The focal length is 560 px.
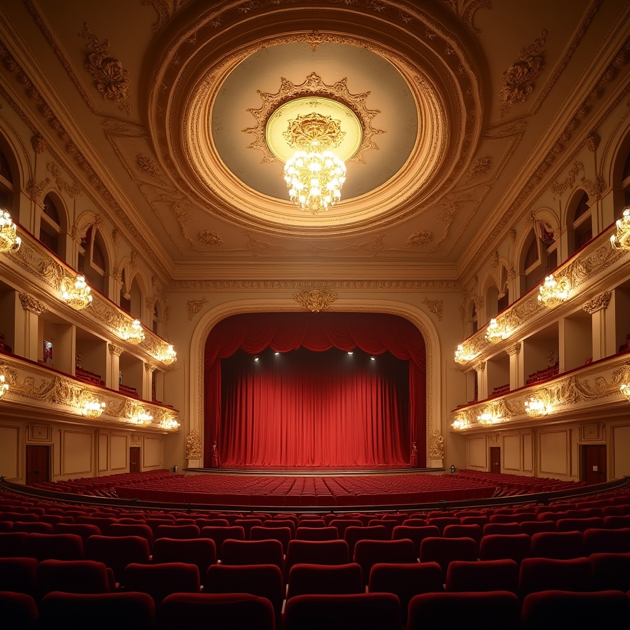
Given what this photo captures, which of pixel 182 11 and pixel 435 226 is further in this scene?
pixel 435 226

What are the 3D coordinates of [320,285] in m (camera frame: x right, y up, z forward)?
(0.22, 1.11, 20.73)

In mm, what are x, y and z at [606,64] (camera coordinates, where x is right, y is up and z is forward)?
(4953, 4254, 9422)

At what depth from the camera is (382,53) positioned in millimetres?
10211

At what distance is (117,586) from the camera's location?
363cm

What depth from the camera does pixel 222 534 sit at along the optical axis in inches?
171

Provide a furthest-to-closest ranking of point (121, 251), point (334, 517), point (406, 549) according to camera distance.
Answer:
1. point (121, 251)
2. point (334, 517)
3. point (406, 549)

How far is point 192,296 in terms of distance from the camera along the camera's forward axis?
21.0m

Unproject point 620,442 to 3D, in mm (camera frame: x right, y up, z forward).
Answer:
(5913, -2459, 10750)

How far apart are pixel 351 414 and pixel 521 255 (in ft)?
39.0

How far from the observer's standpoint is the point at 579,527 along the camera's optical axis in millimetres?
4383

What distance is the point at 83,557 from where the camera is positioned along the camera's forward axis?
3.66 metres

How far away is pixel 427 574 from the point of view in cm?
279

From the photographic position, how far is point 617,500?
655 centimetres

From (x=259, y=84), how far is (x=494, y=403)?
10349mm

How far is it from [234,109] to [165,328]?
10449 mm

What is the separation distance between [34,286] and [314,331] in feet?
41.2

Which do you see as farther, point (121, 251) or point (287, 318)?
point (287, 318)

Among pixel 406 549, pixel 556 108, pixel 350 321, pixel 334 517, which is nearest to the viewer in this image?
pixel 406 549

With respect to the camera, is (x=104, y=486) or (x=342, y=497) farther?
(x=104, y=486)

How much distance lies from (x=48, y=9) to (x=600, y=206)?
10.2 metres

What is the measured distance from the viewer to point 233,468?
21516 mm

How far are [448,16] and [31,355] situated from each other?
9.70 m
